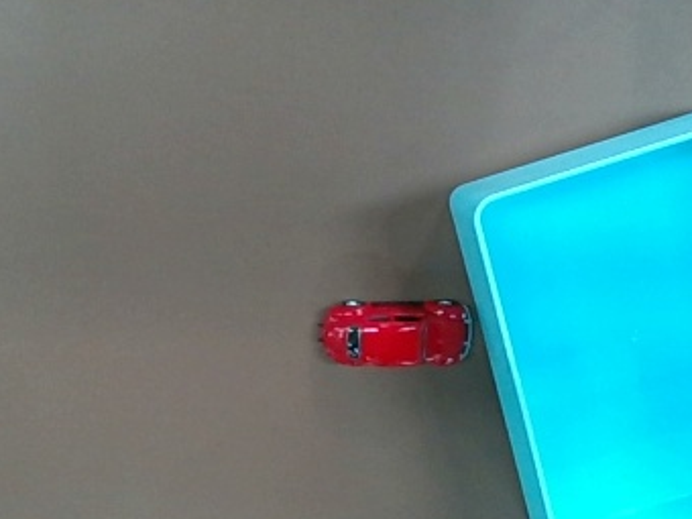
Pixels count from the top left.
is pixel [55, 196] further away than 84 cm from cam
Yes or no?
No
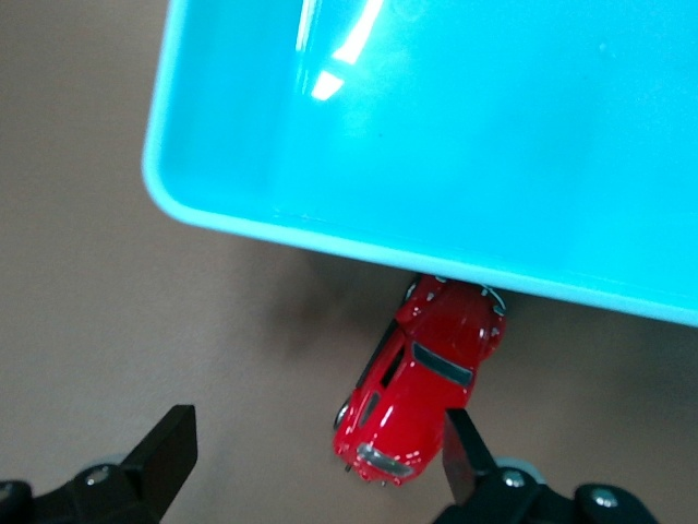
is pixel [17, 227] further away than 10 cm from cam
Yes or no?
Yes
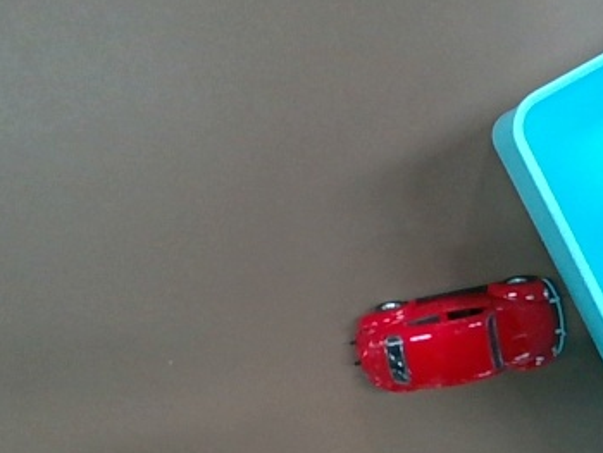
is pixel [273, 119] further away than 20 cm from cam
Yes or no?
Yes
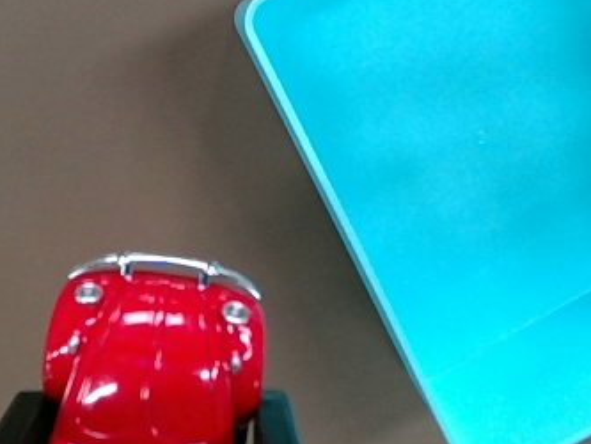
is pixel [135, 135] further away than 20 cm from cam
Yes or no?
Yes
